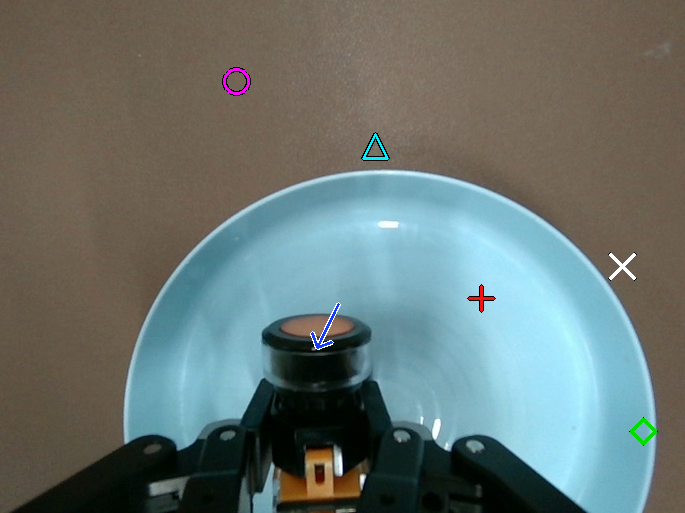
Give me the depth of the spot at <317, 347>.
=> about 12.3 centimeters
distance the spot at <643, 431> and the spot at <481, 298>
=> about 7.0 centimeters
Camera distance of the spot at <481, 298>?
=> about 15.7 centimeters
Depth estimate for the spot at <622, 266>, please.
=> about 15.8 centimeters
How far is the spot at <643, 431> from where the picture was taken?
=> about 14.2 centimeters
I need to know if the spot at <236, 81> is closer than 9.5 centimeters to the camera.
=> no
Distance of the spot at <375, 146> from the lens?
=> about 15.8 centimeters
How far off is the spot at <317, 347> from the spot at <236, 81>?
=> about 10.7 centimeters
